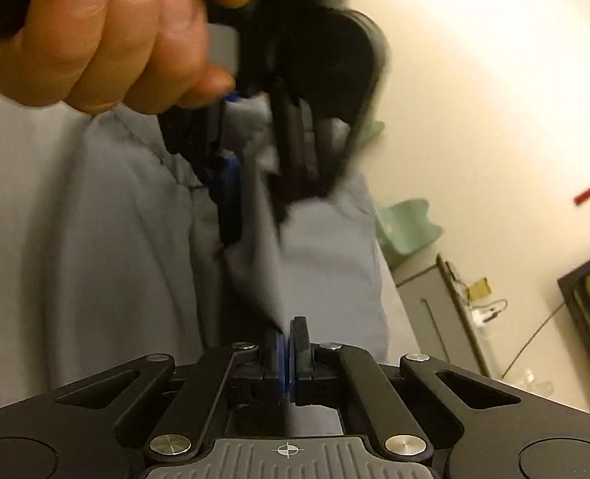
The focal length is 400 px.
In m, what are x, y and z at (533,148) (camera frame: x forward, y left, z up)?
(1.789, -1.251, 0.485)

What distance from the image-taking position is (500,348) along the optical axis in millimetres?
1620

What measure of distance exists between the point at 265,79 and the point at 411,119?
7.650 ft

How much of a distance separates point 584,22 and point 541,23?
30.6 cm

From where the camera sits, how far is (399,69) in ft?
8.107

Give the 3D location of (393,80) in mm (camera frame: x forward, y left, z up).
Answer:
(2481, -661, 1071)

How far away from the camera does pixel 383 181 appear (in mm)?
2308

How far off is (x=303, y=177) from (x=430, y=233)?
182.4cm

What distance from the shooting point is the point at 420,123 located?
89.18 inches

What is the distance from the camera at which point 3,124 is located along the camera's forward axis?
0.195 meters

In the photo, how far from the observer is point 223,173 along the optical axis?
0.244 metres

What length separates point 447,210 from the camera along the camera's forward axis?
2002 mm

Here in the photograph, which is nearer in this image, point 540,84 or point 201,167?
point 201,167

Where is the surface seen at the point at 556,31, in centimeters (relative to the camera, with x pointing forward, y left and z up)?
(183.5, -162.4, 129.9)

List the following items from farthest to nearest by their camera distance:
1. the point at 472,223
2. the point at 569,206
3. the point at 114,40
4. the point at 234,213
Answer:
the point at 472,223 > the point at 569,206 > the point at 234,213 > the point at 114,40

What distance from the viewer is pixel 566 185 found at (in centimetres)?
163.1

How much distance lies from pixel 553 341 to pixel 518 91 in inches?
54.28

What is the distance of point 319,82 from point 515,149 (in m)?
2.078

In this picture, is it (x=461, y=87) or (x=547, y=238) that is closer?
(x=547, y=238)

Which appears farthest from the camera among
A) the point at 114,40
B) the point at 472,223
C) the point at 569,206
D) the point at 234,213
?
the point at 472,223

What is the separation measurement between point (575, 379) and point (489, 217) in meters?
0.909

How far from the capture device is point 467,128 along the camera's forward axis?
81.08 inches

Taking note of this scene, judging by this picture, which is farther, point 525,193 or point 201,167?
point 525,193
